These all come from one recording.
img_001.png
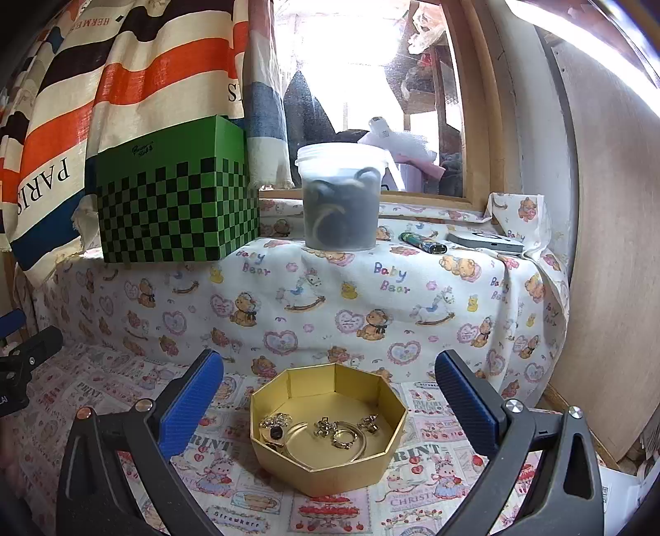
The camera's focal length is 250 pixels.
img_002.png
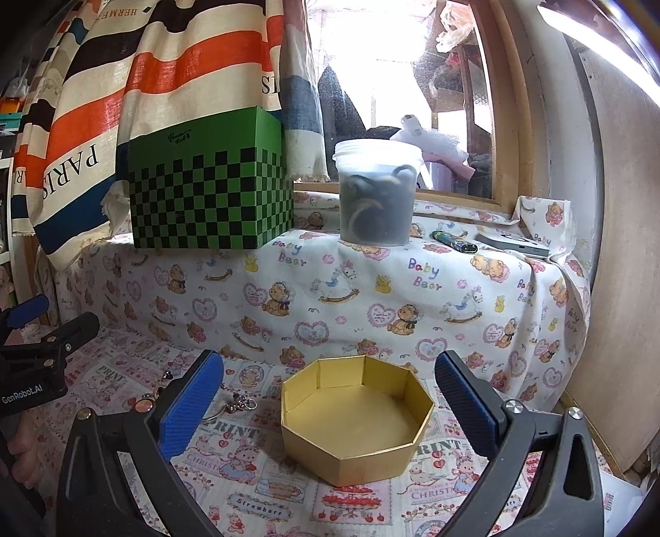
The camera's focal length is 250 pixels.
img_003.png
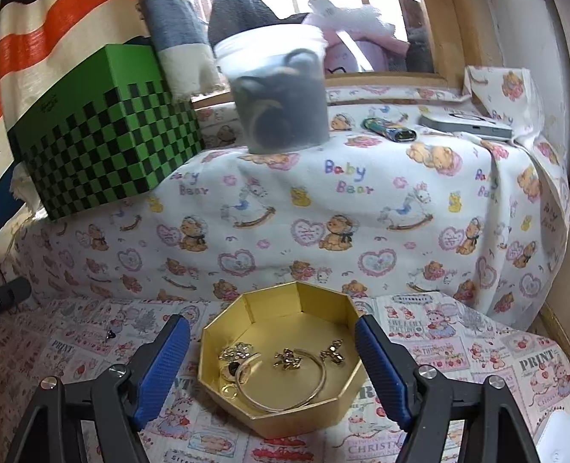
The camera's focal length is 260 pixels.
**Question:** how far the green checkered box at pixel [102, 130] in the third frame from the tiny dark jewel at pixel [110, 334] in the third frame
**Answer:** 221 mm.

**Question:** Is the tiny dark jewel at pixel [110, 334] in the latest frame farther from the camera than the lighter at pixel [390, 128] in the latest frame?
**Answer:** Yes.

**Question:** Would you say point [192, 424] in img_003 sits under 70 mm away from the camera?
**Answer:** No.

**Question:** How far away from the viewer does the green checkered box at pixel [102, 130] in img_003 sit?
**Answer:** 163 mm.

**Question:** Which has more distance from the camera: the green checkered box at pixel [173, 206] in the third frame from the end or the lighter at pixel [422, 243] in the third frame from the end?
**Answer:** The lighter.

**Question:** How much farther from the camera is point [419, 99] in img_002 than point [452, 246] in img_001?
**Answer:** 187 mm.

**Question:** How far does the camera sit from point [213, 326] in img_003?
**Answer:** 195 mm.

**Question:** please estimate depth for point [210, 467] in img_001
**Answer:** 141 mm.

